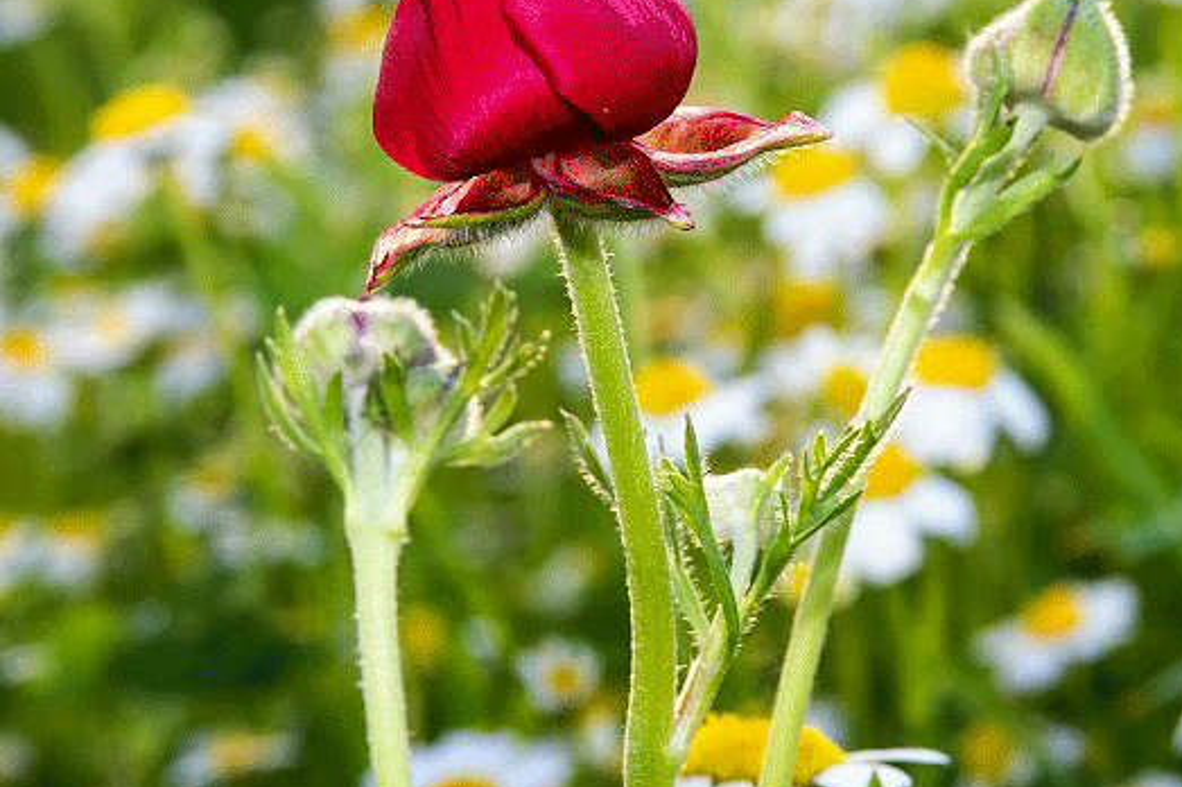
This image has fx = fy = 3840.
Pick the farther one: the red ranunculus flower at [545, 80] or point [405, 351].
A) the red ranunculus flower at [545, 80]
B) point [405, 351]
B)
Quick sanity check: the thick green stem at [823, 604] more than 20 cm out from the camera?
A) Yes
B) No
A)
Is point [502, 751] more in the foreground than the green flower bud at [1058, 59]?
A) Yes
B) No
B)
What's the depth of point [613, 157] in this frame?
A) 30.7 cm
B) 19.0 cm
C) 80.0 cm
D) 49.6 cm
A)
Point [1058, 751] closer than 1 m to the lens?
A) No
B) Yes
B)
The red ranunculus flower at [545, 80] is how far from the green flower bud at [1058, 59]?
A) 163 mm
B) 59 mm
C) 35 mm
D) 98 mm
B)
